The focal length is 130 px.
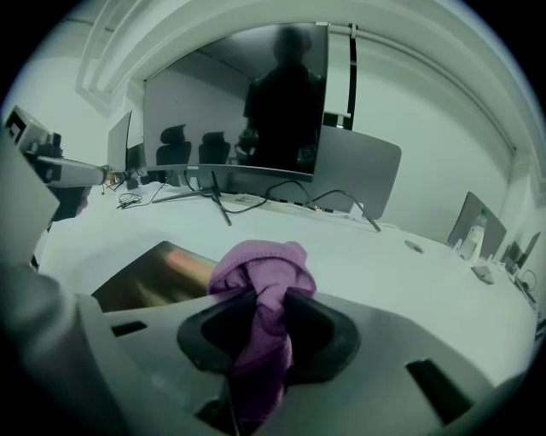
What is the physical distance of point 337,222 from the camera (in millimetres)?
335

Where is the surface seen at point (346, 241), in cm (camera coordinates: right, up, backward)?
(15.8, -4.3, -25.3)

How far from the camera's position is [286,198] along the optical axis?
1.356ft

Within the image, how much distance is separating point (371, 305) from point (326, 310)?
0.411ft

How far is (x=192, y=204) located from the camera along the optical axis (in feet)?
1.14

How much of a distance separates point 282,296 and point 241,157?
0.860ft

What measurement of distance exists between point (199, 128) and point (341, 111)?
60.7 cm

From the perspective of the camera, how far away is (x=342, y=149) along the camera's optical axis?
30.0 centimetres

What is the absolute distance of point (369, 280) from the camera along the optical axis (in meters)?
0.16

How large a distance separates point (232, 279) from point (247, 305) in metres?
0.03

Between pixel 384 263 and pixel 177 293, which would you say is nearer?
pixel 177 293

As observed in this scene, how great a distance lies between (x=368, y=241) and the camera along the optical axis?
0.26 m

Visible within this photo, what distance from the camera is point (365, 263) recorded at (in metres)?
0.19

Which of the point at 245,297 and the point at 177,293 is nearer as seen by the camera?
the point at 245,297

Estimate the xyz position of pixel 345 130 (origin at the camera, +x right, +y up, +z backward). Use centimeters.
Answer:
(19.3, 24.3, -27.7)

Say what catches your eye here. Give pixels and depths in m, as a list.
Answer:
- cloth [261, 280]: 0.097 m

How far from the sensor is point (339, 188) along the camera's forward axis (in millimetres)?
347

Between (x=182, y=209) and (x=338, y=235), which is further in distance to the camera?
(x=182, y=209)
